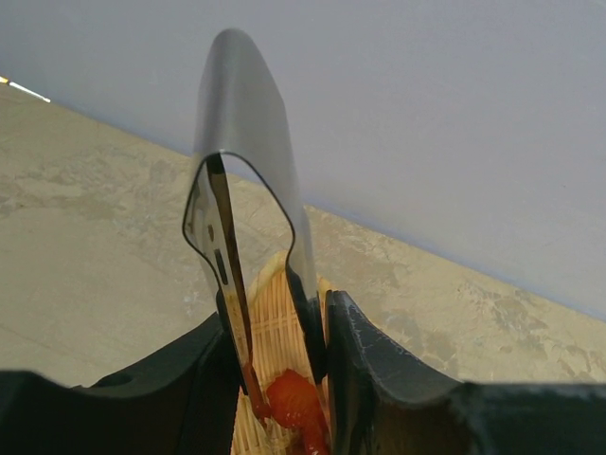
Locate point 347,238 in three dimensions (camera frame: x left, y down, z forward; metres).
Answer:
(-0.041, 0.010, 0.370)

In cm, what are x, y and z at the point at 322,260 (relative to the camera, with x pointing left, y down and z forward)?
(-1.7, 2.8, 35.2)

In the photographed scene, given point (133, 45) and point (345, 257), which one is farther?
point (345, 257)

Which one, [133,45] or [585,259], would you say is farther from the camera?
[585,259]

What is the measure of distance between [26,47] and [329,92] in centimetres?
24.2

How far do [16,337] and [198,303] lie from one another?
0.12 m

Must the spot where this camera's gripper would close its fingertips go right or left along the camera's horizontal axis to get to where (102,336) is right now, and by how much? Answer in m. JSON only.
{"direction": "left", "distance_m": 0.132}

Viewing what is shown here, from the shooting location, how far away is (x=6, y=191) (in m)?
0.30

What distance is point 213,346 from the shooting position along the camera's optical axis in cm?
9.1

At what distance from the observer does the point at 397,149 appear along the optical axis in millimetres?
307

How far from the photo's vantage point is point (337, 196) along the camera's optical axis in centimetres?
36.4

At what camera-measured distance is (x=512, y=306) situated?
15.17 inches

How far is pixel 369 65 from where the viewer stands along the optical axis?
0.26 meters

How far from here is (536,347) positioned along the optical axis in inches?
14.61

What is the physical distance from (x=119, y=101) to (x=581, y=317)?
18.91 inches

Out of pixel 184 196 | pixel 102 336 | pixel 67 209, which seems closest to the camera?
pixel 102 336

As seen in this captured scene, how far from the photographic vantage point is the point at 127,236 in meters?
0.32

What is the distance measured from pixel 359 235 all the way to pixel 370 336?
0.28 m

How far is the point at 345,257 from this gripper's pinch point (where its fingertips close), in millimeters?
215

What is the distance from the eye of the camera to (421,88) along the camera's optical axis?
0.26 metres

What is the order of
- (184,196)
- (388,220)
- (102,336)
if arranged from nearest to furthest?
1. (102,336)
2. (184,196)
3. (388,220)

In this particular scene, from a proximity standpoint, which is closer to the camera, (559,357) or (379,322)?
(379,322)

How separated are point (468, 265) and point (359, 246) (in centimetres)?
11.4

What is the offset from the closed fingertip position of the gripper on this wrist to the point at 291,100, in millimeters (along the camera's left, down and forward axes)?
(5, -117, 148)

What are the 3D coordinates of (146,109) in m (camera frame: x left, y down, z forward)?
(0.129, -0.097, 0.338)

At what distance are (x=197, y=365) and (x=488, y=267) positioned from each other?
14.56 inches

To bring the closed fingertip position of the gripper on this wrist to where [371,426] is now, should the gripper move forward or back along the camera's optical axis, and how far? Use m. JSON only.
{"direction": "back", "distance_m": 0.089}
